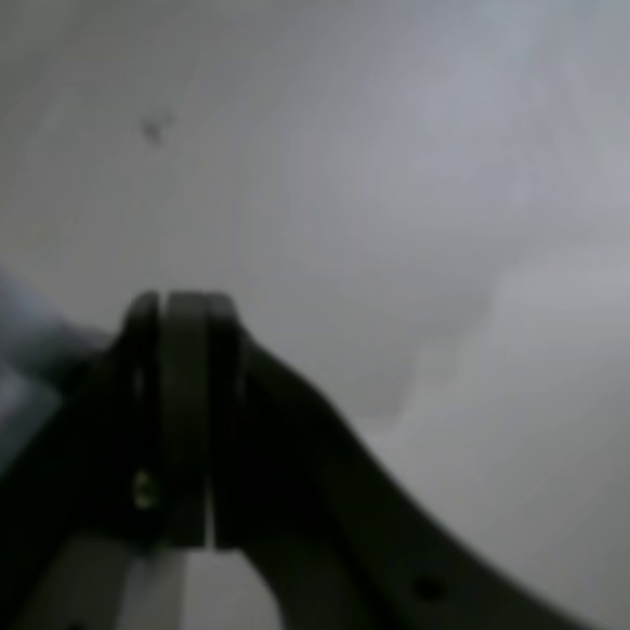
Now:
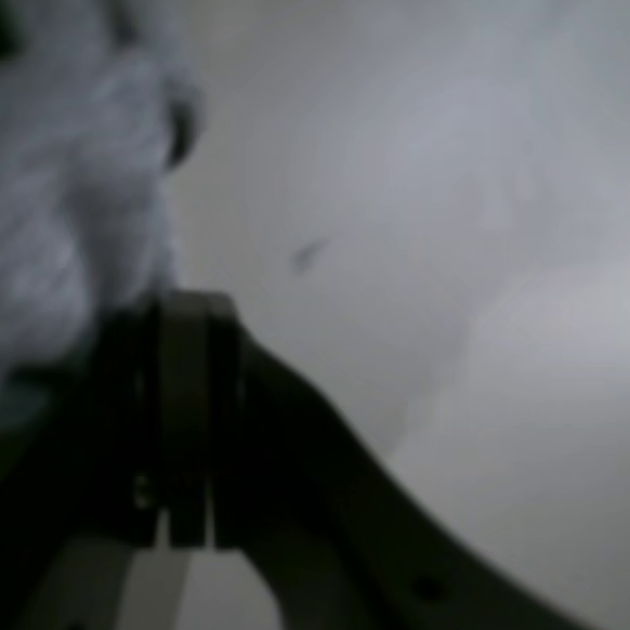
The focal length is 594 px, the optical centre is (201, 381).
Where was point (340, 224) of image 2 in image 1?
[174, 81]
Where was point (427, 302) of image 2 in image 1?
[271, 151]
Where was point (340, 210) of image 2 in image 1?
[172, 67]
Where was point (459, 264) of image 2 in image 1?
[300, 110]
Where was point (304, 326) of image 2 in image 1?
[149, 184]
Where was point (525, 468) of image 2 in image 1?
[393, 312]
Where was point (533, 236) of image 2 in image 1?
[376, 75]
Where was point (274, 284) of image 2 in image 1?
[114, 145]
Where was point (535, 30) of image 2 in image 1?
out of view
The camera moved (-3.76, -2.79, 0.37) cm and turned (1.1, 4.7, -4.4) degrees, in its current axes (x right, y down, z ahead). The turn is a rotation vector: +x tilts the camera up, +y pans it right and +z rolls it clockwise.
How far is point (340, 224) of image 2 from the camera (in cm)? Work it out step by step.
Same point in image 1: (174, 81)
Lens distortion: small
With the camera's turn undone = (174, 81) rotated by (-1.1, -4.7, 4.4) degrees = (148, 91)
Parallax in x = 148 − 340 = -192 px
Pixels from centre = 148 − 201 = -53 px
Depth = (focal length × move right − pixels from centre × move ahead) ÷ parallax = (594 × (-3.76) − (-53) × 0.37) ÷ (-192) = (-2233.44 − (-19.61)) ÷ (-192) = -2213.83 ÷ (-192) = 11.5 cm
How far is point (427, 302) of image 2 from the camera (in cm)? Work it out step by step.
Same point in image 1: (271, 151)
Lens distortion: small
With the camera's turn undone = (271, 151) rotated by (-1.1, -4.7, 4.4) degrees = (238, 170)
Parallax in x = 238 − 427 = -189 px
Pixels from centre = 238 − 201 = 37 px
Depth = (focal length × move right − pixels from centre × move ahead) ÷ parallax = (594 × (-3.76) − 37 × 0.37) ÷ (-189) = (-2233.44 − 13.69) ÷ (-189) = -2247.13 ÷ (-189) = 11.9 cm
